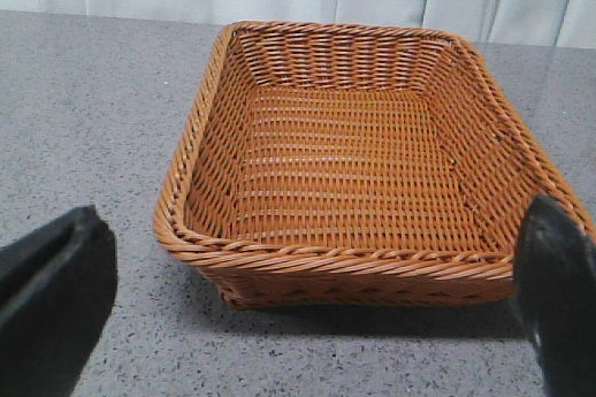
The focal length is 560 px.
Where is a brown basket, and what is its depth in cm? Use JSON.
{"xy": [357, 165], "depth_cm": 45.0}
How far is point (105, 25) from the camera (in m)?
0.692
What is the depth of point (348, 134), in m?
0.492
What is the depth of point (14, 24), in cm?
67.2
